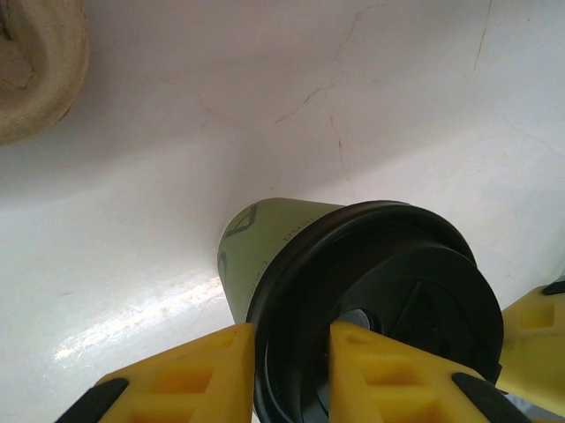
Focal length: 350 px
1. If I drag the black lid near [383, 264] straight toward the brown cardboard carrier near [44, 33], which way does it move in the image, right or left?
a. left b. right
a
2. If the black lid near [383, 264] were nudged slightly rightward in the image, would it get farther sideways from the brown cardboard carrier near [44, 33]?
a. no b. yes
b
